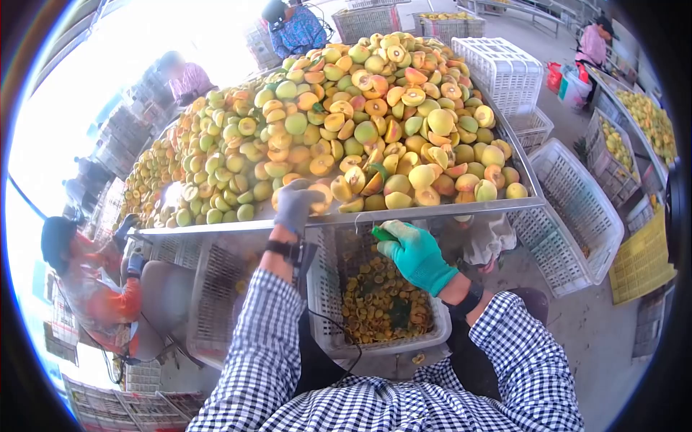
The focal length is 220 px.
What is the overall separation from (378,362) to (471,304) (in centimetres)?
60.0

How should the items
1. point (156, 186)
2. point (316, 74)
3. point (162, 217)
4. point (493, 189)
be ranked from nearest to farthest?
point (493, 189) → point (316, 74) → point (162, 217) → point (156, 186)

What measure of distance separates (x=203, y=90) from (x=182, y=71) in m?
0.36

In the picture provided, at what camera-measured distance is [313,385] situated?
529 mm

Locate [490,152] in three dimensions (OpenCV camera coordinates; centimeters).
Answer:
(35.3, -14.7, 44.1)

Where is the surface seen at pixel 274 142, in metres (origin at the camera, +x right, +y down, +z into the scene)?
(-0.200, -0.199, 0.586)

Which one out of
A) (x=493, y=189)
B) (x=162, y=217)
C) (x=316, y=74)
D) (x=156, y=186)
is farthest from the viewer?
(x=156, y=186)

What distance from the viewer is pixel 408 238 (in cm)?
31.0

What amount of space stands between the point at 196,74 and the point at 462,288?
2282mm

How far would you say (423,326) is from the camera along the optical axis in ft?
2.16

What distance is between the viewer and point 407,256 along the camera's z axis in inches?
11.99

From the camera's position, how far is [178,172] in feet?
2.85

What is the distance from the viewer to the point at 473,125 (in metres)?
0.50

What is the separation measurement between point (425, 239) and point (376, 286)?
1.751 ft

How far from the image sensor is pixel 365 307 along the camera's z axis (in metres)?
0.75

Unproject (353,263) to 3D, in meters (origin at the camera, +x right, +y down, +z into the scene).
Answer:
(0.031, 0.204, 0.873)

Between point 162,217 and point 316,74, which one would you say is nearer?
point 316,74

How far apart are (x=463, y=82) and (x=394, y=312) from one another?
0.84 meters

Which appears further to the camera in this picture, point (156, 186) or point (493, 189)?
point (156, 186)

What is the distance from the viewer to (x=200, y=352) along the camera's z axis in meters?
0.58

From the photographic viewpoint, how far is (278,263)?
347 millimetres

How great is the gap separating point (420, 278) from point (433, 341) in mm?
272

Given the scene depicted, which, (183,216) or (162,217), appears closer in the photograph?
(183,216)
